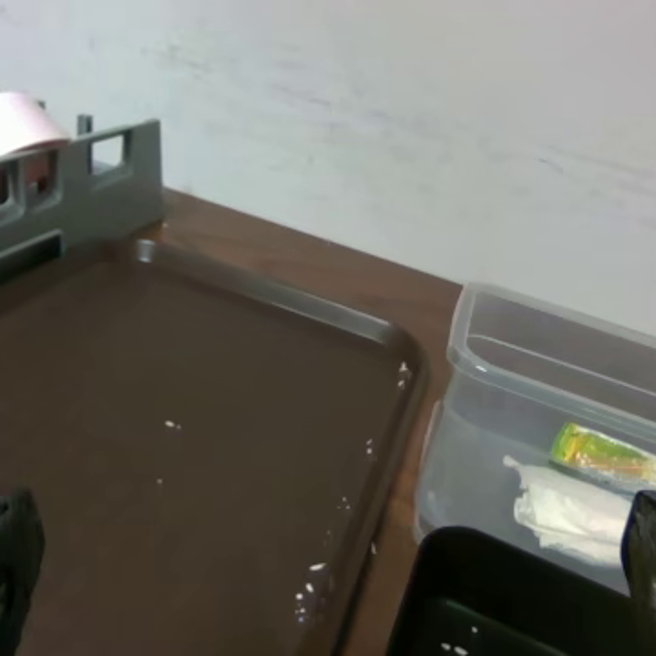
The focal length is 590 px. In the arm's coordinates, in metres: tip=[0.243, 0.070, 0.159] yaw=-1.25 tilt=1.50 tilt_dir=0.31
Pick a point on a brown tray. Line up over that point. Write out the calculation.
Brown tray: at (112, 438)
Where the gripper would land: below the picture
Gap right in the picture ≈ -0.097 m
Gap up in the picture ≈ 0.191 m
Picture right, in the arm's axes = (cos(yaw), sin(yaw)) = (cos(-1.25), sin(-1.25)) = (0.315, -0.949)
Picture up, in the arm's axes = (-sin(yaw), cos(yaw)) = (0.949, 0.315)
Move = gap right × picture right + gap up × picture up = -0.097 × (0.315, -0.949) + 0.191 × (0.949, 0.315) = (0.151, 0.152) m
New position = tip + move = (0.243, 0.070) + (0.151, 0.152) = (0.394, 0.222) m
Distance to move = √(0.151² + 0.152²) = 0.214 m
Lined up to begin with (within 0.02 m)? 0.214 ≥ 0.02, so no
